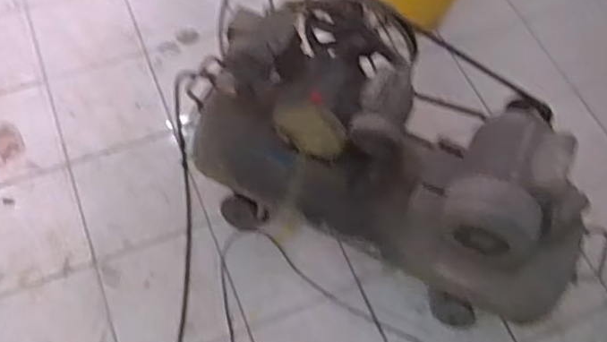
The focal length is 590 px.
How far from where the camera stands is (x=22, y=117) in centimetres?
175.5

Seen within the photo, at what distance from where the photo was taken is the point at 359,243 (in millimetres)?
1376

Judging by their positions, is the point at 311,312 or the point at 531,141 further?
the point at 311,312

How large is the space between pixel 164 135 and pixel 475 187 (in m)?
0.985

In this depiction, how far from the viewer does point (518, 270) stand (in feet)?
3.952

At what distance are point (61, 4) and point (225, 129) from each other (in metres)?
1.053

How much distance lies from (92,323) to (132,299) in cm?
10.7

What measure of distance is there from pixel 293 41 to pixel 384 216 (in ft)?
1.431

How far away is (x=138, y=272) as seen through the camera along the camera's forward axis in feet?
5.108

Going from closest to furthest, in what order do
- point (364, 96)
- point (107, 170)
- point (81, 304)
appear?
point (364, 96) → point (81, 304) → point (107, 170)

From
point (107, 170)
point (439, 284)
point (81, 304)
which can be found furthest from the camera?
point (107, 170)

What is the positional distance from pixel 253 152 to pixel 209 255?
15.21 inches

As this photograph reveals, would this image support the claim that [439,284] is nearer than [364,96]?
No

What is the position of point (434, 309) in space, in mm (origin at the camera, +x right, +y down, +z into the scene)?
(336, 353, 1518)

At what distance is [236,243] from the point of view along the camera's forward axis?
5.188ft

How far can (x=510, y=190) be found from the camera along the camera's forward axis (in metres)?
1.034

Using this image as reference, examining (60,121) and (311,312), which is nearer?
(311,312)

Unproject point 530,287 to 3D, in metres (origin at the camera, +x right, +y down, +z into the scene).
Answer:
(0.468, 0.240, 1.222)

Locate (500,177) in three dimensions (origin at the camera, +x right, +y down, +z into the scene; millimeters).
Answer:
(345, 12, 1037)

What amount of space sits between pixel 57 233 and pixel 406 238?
3.056 feet

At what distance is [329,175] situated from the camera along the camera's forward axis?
129.8cm

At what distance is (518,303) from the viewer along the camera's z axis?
1.278m

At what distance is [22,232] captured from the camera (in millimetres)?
1590
